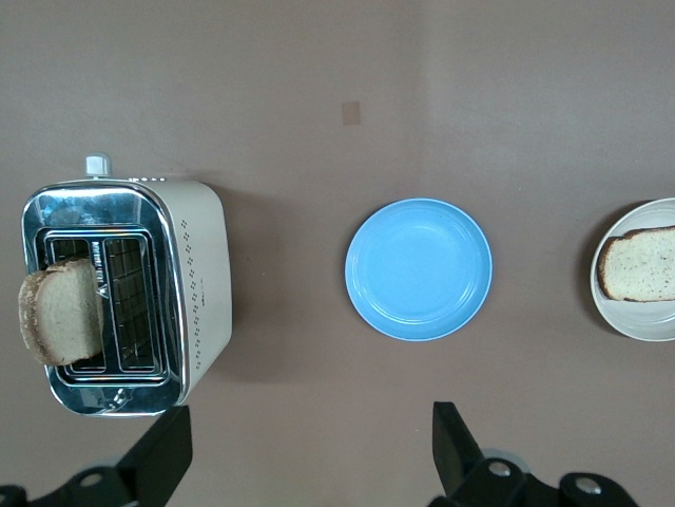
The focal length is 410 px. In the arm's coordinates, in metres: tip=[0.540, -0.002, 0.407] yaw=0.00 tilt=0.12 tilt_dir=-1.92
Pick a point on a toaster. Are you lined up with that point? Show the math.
Toaster: pixel (151, 235)
Where the gripper would land: (345, 242)
Gap right in the image ≈ -0.182 m
Gap up in the image ≈ 0.040 m
Image right, in the arm's axes = (cos(yaw), sin(yaw)) = (cos(0.00), sin(0.00)) = (1.000, 0.000)
Image up, in the arm's axes = (-sin(yaw), cos(yaw)) = (0.000, 1.000)
Move = gap right × image right + gap up × image up = -0.182 × (1.000, 0.000) + 0.040 × (0.000, 1.000) = (-0.182, 0.040) m
New position = tip + move = (0.540, -0.002) + (-0.182, 0.040) = (0.358, 0.038) m
Distance to move = √((-0.182)² + 0.040²) = 0.186 m
Lined up (within 0.02 m)? 0.186 ≥ 0.02, so no
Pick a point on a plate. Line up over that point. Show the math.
Plate: pixel (418, 266)
Where the gripper would land: (345, 242)
Gap right in the image ≈ 0.099 m
Gap up in the image ≈ -0.034 m
Image right, in the arm's axes = (cos(yaw), sin(yaw)) = (cos(0.00), sin(0.00)) = (1.000, 0.000)
Image up, in the arm's axes = (-sin(yaw), cos(yaw)) = (0.000, 1.000)
Move = gap right × image right + gap up × image up = 0.099 × (1.000, 0.000) + (-0.034) × (0.000, 1.000) = (0.099, -0.034) m
New position = tip + move = (0.540, -0.002) + (0.099, -0.034) = (0.639, -0.036) m
Distance to move = √(0.099² + (-0.034)²) = 0.105 m
Lined up before the move (within 0.02 m)? 0.105 ≥ 0.02, so no
